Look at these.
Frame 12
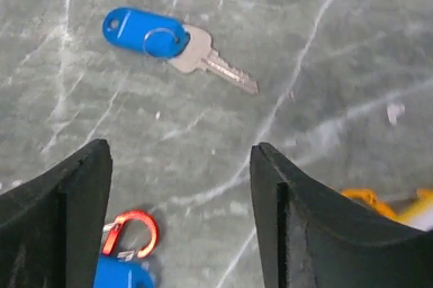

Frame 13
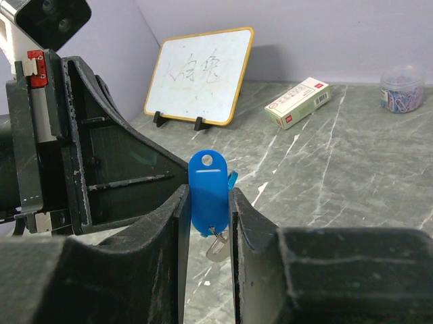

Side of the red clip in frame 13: left.
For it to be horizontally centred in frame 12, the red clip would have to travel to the right.
